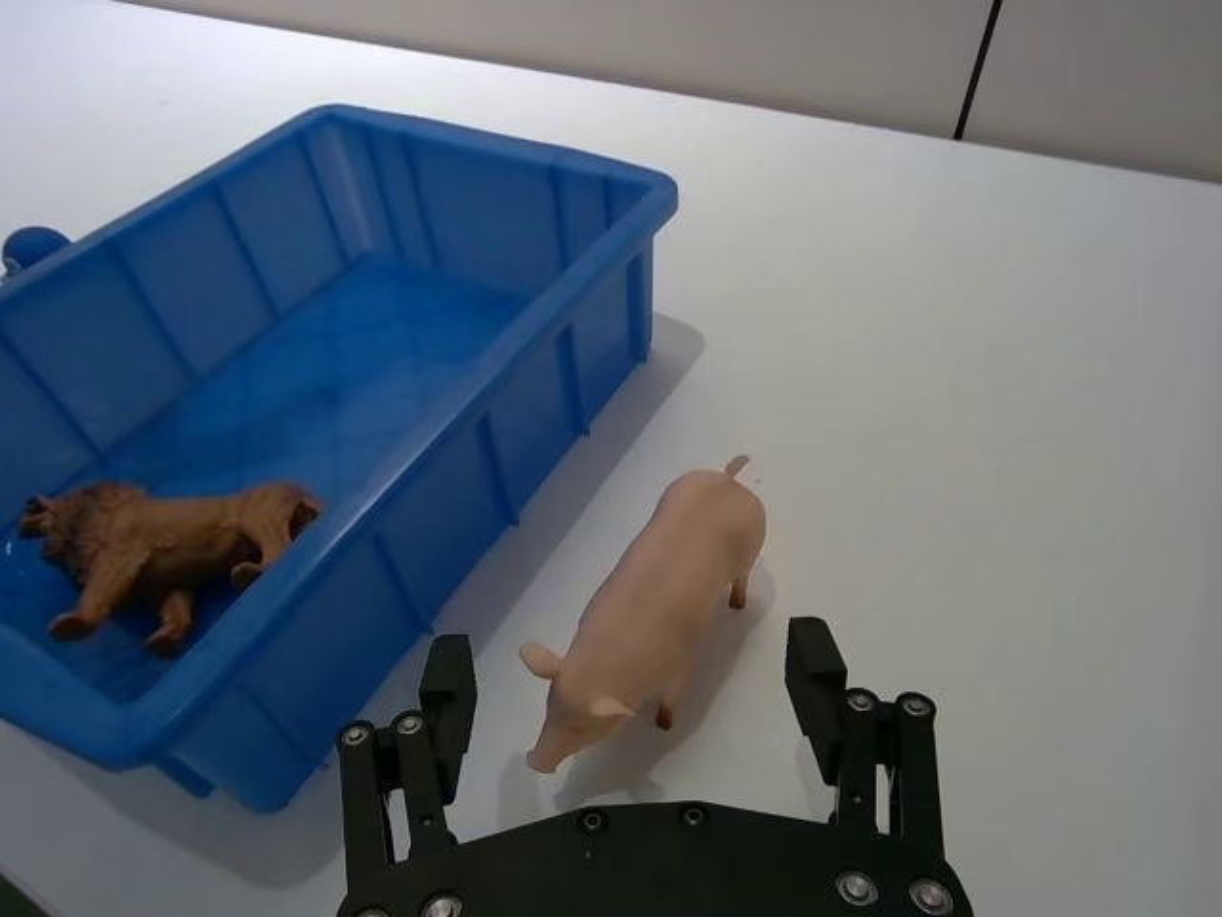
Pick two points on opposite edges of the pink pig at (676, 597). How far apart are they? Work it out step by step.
Real size ≈ 8.9 cm
Opposite edges: (528, 761), (762, 504)
Size in the image = √((762 - 528)² + (761 - 504)²) = 348 px
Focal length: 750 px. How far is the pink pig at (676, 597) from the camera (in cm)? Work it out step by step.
Depth = focal length · real size / size in the image = 750 · 8.9 / 348 = 19.2 cm
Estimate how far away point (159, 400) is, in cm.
29.8
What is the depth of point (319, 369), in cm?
31.6
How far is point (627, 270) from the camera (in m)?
0.268
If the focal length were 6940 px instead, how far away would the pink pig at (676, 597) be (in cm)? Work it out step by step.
Depth = focal length · real size / size in the image = 6940 · 8.9 / 348 = 177.5 cm
